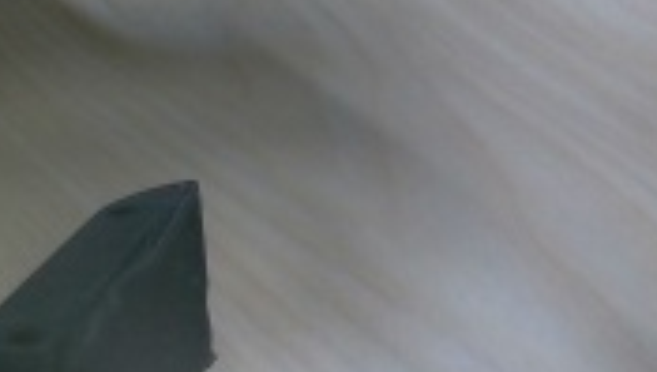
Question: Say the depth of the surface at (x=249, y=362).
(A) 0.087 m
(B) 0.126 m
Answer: B

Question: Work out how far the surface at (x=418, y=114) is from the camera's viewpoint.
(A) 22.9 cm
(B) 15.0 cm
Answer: B

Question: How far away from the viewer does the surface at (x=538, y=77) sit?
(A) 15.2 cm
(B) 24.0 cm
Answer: A

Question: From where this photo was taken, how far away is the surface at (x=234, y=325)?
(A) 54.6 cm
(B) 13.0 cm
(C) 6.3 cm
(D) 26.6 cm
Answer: B

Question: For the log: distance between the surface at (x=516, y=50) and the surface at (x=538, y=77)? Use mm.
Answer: 8 mm

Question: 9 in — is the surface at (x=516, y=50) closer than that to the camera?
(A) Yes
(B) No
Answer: A

